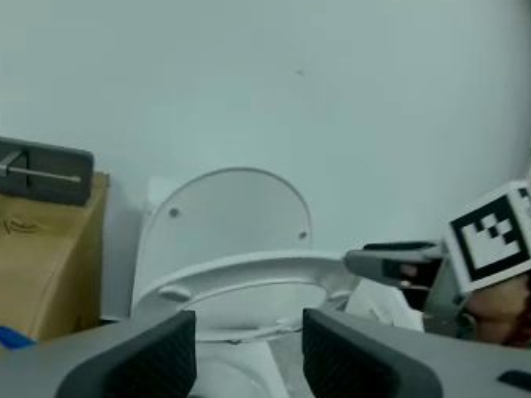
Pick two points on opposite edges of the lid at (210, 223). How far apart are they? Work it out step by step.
Actual size ≈ 32.1 cm
Edge pixels: (141, 244), (302, 197)
Apparent size = √((302 - 141)² + (244 - 197)²) = 168 px
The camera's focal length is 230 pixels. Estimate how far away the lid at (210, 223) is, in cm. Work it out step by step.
Depth = focal length × actual size / apparent size = 230 × 32.1 / 168 = 43.9 cm
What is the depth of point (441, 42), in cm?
64.2
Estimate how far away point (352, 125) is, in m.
0.687
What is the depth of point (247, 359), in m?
0.513
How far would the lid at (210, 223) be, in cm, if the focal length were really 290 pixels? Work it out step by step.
Depth = focal length × actual size / apparent size = 290 × 32.1 / 168 = 55.4 cm
